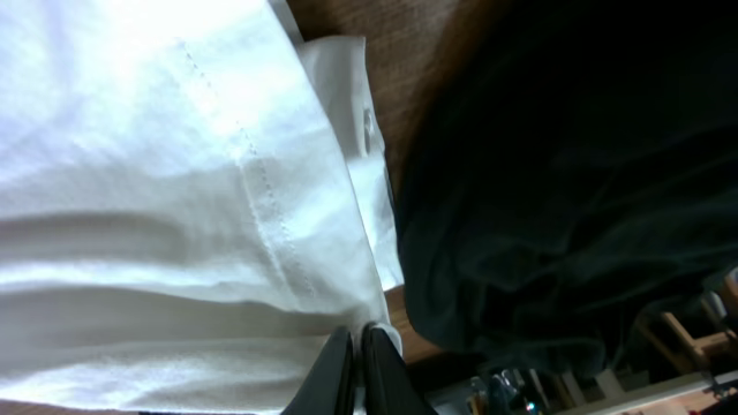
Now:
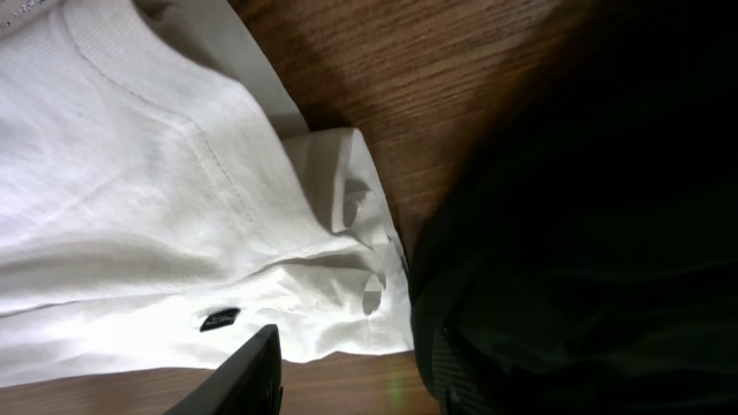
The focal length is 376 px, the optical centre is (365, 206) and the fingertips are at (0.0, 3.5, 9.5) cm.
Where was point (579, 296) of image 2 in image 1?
[581, 181]
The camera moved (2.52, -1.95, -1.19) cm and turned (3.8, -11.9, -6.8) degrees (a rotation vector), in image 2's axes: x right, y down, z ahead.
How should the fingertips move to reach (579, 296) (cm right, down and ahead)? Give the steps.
In image 1: (581, 181)
Lens distortion: small
Corrected for the turn = (581, 181) rotated by (-3.8, 11.9, 6.8) degrees = (701, 239)
Disparity in x = 701 - 579 = 122 px
Pixels from centre = 701 - 365 = 336 px
Depth = (focal length * move right - pixels from centre * move ahead) / disparity = (376 * 2.52 - 336 * (-1.19)) / 122 = (947.52 - (-399.84)) / 122 = 1347.36 / 122 = 11.0 cm
Right of the camera = (x - centre x) * depth / focal length = (579 - 365) * 11.0 / 376 = 6.3 cm
Down from the camera = (y - centre y) * depth / focal length = (296 - 206) * 11.0 / 376 = 2.6 cm
Offset = (right, down, depth) - fingertips = (6.3, 2.6, 11.0) - (0.0, 3.5, 9.5) = (6.3, -0.9, 1.5) cm
Would the fingertips close on that exact spot? no
